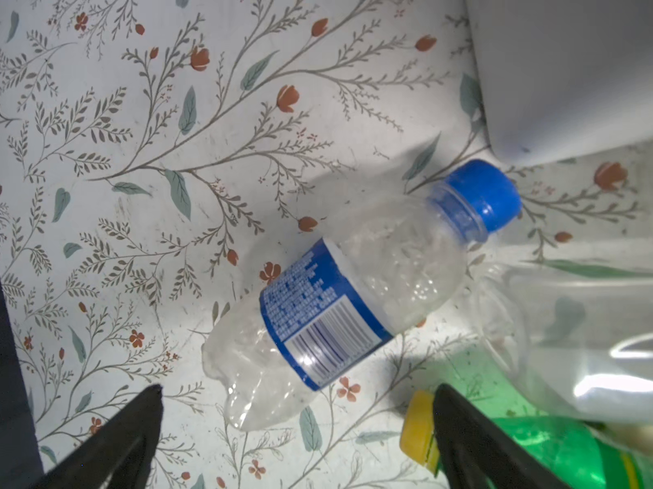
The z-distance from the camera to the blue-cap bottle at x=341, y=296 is 5 inches.
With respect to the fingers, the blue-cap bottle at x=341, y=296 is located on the right.
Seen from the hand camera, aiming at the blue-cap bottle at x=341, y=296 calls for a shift up.
